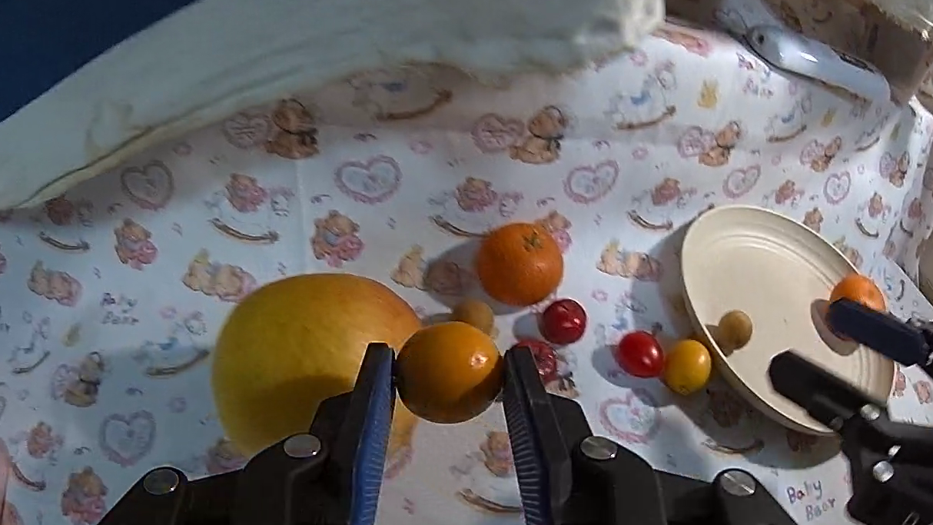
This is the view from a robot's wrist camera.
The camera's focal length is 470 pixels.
Question: Sweeping your eyes across from the right edge, would the big yellow grapefruit at 290,348 be seen after or before the midpoint?
Answer: After

Question: Which would survive longer if the image were gradually cropped from the right: the orange fruit at 520,265 or the big yellow grapefruit at 290,348?
Answer: The big yellow grapefruit

